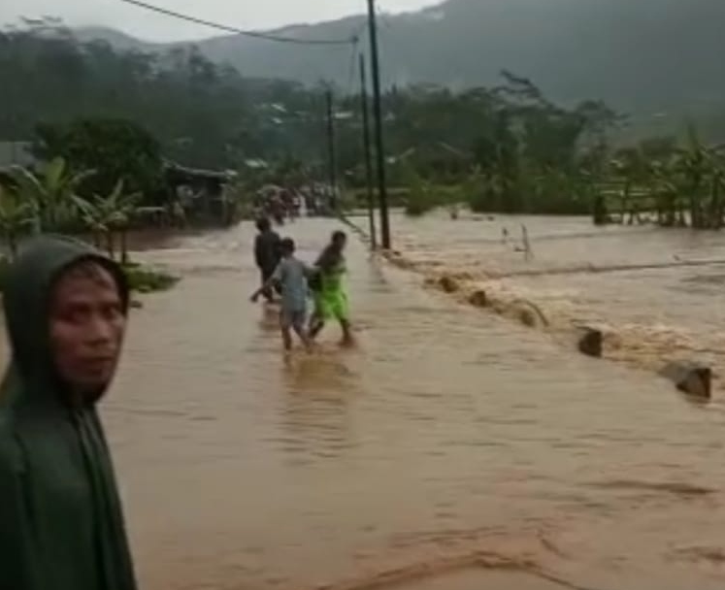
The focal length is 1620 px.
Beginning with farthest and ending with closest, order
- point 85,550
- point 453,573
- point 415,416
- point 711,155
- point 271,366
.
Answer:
point 711,155 > point 271,366 > point 415,416 > point 453,573 > point 85,550

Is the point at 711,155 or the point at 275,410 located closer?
the point at 275,410

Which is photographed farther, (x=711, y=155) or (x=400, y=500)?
(x=711, y=155)

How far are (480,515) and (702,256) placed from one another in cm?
2737

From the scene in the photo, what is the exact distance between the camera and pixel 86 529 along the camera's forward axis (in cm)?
252

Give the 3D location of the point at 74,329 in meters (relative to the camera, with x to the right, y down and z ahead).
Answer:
(-0.46, 0.05, 2.56)

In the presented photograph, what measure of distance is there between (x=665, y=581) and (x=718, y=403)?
20.4ft

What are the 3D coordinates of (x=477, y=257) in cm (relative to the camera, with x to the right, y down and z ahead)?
(262, -85, 3656)

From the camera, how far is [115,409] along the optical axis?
1305 cm

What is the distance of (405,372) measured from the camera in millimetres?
14994

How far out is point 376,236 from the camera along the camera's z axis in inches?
1726

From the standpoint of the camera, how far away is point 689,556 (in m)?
7.35

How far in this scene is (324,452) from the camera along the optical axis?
34.4ft

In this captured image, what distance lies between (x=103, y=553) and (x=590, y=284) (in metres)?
25.5

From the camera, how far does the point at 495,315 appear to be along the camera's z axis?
21.4 metres

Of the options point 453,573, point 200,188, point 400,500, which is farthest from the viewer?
point 200,188

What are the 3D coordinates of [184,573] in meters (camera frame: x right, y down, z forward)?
(-0.78, 1.23, 7.14)

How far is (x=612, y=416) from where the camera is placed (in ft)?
38.9

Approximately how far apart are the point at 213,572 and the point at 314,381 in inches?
279

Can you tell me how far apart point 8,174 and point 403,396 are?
97.6 feet

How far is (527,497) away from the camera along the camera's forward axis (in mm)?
8835

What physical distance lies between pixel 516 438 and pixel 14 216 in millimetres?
20306

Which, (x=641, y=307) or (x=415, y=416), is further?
(x=641, y=307)
